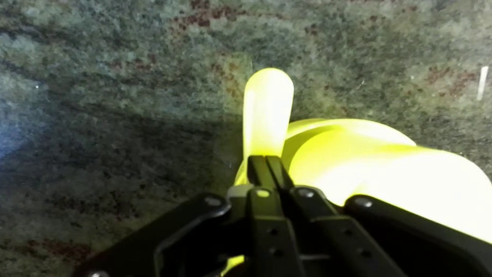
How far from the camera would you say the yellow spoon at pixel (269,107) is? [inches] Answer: That's 6.4 in.
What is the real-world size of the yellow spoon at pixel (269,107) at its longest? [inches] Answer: My estimate is 1.6 in.
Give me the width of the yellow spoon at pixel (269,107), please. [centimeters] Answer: Approximately 2.2 cm.
